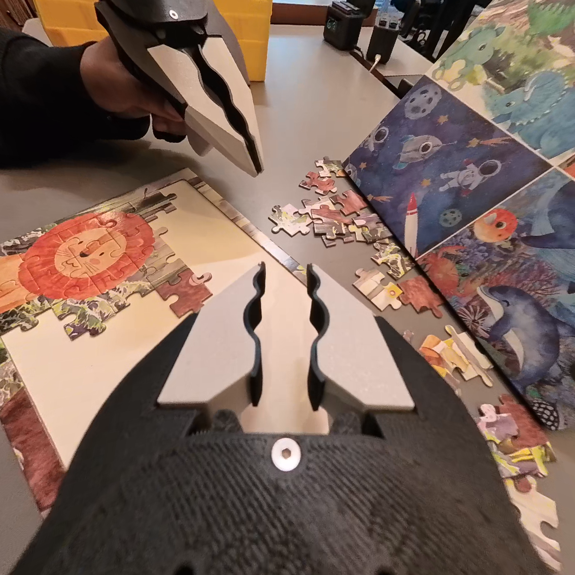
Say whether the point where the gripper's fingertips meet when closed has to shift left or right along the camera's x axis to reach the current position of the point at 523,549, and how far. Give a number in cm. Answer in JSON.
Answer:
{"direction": "right", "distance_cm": 4.1}

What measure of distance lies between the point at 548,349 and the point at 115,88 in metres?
0.394

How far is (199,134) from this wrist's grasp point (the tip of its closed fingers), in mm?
149

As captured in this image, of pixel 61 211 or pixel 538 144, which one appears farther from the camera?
pixel 61 211

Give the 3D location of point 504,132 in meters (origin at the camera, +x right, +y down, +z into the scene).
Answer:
(0.177, -0.127, 0.198)

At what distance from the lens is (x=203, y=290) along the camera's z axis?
20.1cm

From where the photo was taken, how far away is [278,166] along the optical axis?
297 mm

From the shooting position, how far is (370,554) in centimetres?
3.8

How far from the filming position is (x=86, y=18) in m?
0.294

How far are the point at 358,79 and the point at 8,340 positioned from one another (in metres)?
0.605

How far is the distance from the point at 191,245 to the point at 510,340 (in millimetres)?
273

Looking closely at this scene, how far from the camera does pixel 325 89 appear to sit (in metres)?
0.416

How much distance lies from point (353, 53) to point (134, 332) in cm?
69.0

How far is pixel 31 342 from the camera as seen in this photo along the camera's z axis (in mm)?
168

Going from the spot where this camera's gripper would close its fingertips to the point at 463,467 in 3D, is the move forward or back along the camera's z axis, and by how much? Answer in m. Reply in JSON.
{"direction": "back", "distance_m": 0.101}

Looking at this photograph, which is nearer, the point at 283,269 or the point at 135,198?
the point at 283,269

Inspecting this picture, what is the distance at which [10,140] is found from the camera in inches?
9.25

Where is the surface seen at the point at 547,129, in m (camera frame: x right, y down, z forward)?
(0.195, -0.118, 0.181)

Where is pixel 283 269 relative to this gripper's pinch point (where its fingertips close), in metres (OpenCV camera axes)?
(-0.004, -0.002, 0.067)

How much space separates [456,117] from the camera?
0.726 feet

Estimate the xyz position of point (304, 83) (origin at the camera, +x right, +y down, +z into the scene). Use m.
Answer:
(0.029, -0.355, 0.420)

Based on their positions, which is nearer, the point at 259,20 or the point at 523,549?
the point at 523,549

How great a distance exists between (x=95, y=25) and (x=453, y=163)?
0.451 m

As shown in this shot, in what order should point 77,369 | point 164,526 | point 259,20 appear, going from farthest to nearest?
point 259,20 > point 77,369 > point 164,526

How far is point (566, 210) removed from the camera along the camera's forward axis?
0.171 metres

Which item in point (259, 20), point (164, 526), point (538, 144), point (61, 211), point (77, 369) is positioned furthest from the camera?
point (259, 20)

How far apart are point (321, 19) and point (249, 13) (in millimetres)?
416
